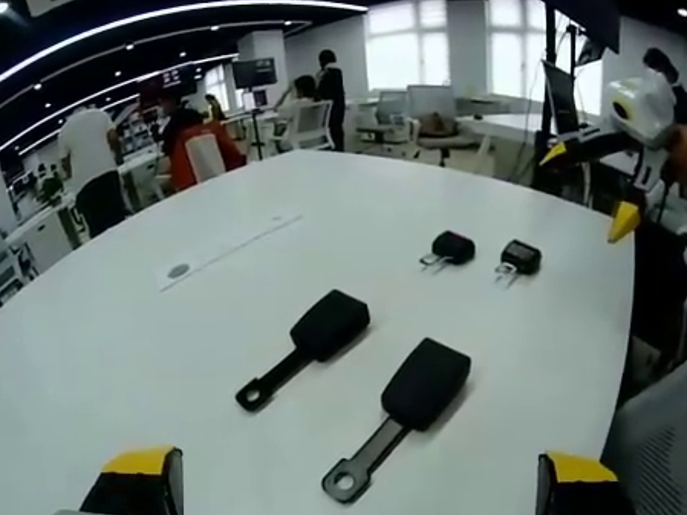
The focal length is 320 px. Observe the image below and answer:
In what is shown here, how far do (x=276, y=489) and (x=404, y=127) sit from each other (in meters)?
3.58

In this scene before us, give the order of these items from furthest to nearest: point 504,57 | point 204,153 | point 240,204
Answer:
point 504,57
point 204,153
point 240,204

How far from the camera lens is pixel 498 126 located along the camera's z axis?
203.6 cm

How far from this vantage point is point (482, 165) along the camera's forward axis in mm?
2519

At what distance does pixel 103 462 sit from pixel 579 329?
511mm

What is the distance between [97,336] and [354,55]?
566.0 cm

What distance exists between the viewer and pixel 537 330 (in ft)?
0.96

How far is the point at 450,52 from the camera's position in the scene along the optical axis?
382.1 cm

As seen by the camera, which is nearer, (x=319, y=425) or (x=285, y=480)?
(x=285, y=480)

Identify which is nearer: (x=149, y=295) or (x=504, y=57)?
(x=149, y=295)

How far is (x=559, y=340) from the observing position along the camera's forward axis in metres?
0.28

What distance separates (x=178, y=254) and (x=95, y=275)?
0.21m

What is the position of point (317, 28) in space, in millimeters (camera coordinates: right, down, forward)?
(-518, -4301, 4913)

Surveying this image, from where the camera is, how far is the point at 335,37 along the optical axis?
478.0 cm

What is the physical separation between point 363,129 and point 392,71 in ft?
5.48

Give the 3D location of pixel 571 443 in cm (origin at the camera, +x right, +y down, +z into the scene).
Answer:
(18.4, 14.4, 18.0)

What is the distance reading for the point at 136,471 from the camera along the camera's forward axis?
2.65 inches

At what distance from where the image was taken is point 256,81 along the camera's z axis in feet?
10.27

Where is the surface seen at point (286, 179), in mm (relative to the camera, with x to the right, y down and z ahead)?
(-151, -210, 840)

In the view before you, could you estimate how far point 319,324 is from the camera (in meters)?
0.30

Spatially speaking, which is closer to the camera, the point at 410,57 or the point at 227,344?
the point at 227,344

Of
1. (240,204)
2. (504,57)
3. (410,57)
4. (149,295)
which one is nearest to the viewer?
(149,295)

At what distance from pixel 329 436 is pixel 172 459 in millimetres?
169
